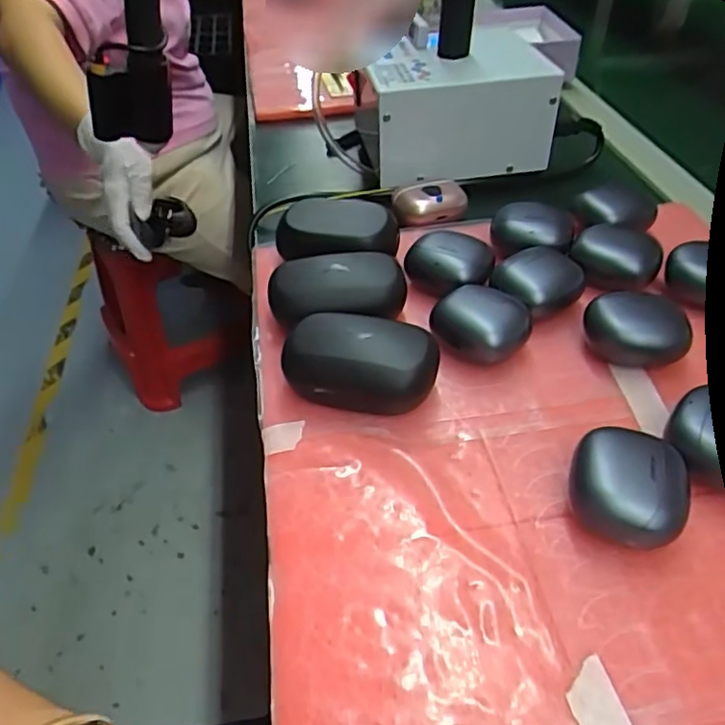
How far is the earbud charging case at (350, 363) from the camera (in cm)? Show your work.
Edge pixels: (282, 350), (437, 376)
Real size ~ 8.9 cm
Size in pixels = sqrt((437 - 282)**2 + (376 - 350)**2) = 157 px
Focal length ~ 620 px
Distance from the camera = focal length * real size / size in pixels = 620 * 8.9 / 157 = 35.1 cm
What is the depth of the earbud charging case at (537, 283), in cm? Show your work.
Edge pixels: (509, 256), (571, 304)
Real size ~ 5.2 cm
Size in pixels = sqrt((571 - 509)**2 + (304 - 256)**2) = 78 px
Distance from the camera = focal length * real size / size in pixels = 620 * 5.2 / 78 = 41.3 cm
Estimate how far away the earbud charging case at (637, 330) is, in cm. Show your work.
Edge pixels: (583, 328), (691, 328)
Real size ~ 6.6 cm
Size in pixels = 691 - 583 = 108 px
Distance from the camera = focal length * real size / size in pixels = 620 * 6.6 / 108 = 37.9 cm
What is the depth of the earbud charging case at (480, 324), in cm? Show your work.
Edge pixels: (429, 324), (532, 324)
Real size ~ 6.3 cm
Size in pixels = 532 - 429 = 103 px
Distance from the camera = focal length * real size / size in pixels = 620 * 6.3 / 103 = 37.9 cm
